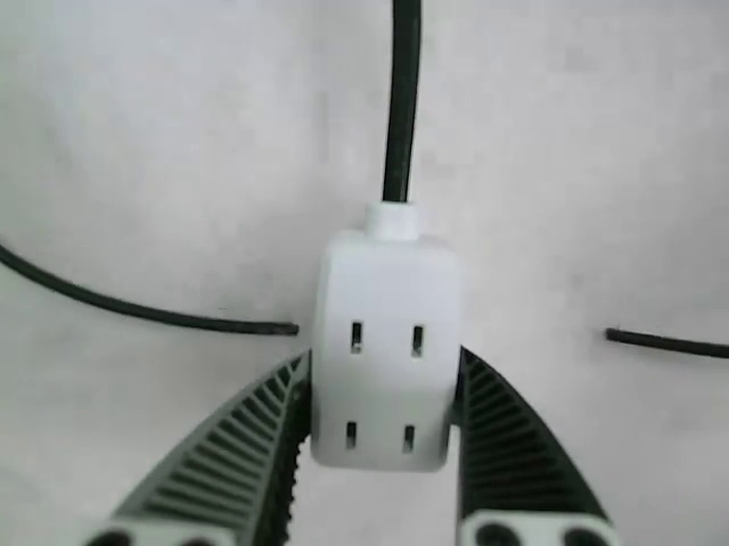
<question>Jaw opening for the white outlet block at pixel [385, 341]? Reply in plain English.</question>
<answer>That'd be about 3.0 centimetres.</answer>
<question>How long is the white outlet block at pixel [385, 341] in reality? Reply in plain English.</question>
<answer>I'd guess 5.6 centimetres.</answer>
